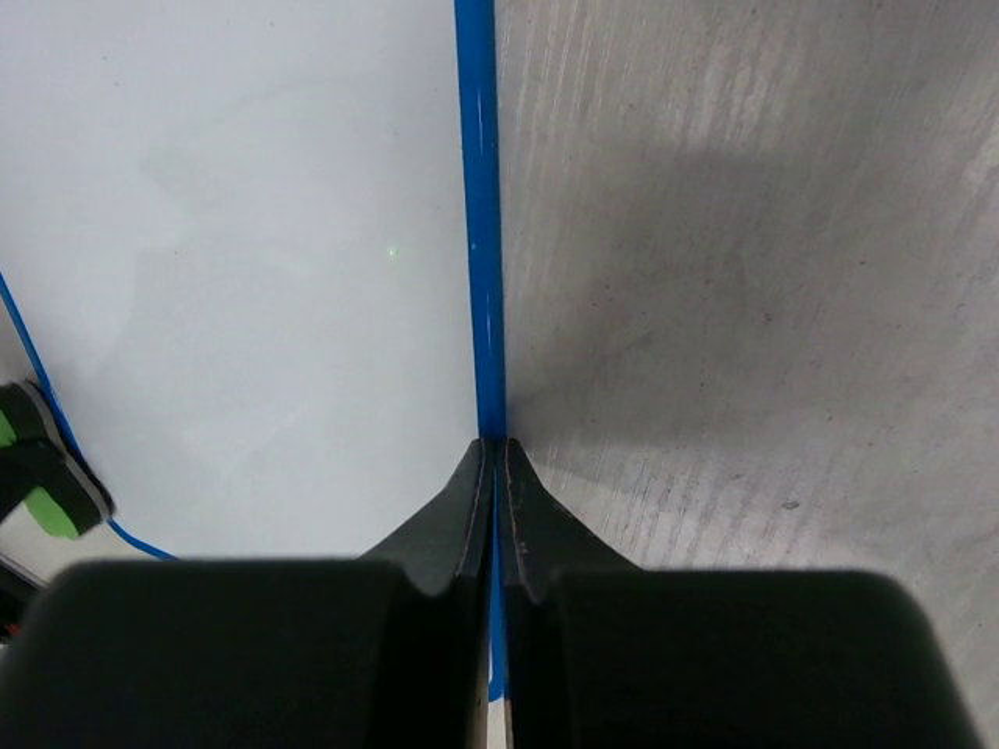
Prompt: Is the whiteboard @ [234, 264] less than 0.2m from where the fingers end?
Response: yes

